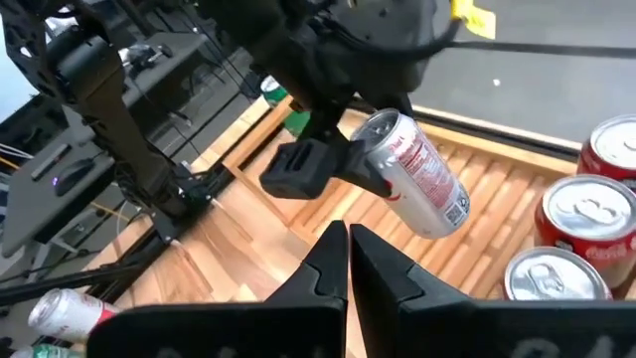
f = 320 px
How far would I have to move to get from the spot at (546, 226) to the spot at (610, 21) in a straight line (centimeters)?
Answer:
196.8 centimeters.
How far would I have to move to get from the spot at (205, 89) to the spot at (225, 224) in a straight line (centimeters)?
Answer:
314.9 centimeters.
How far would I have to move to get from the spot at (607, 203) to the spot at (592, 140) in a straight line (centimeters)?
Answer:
6.0 centimeters.
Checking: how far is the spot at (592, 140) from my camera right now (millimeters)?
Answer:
256 millimeters.
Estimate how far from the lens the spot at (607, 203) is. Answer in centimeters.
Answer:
22.4 centimeters.
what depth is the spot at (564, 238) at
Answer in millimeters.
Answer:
229 millimeters.
